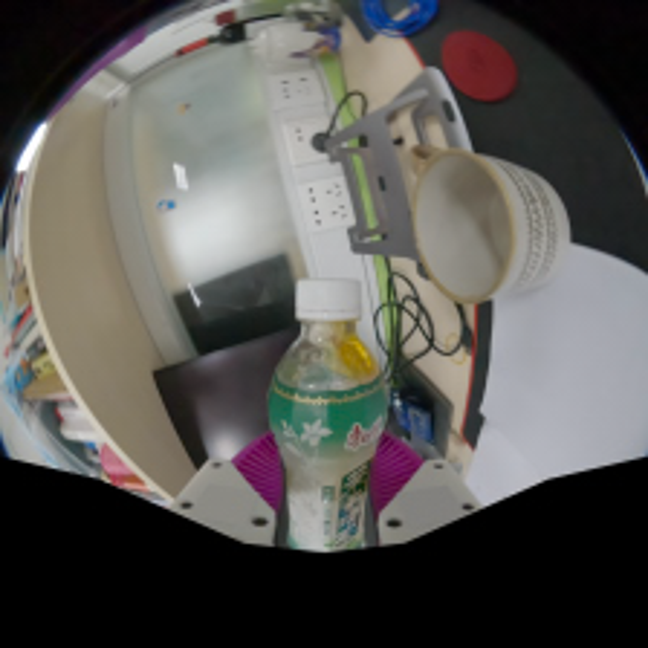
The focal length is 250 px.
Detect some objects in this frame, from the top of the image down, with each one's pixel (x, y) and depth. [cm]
- black cable: [319, 140], 30.6 cm
- white power strip: [313, 209], 37.0 cm
- white ceramic mug: [487, 227], 15.5 cm
- black cable: [412, 305], 39.5 cm
- black monitor: [215, 403], 38.6 cm
- blue box: [418, 420], 40.5 cm
- white paper sheet: [496, 472], 23.1 cm

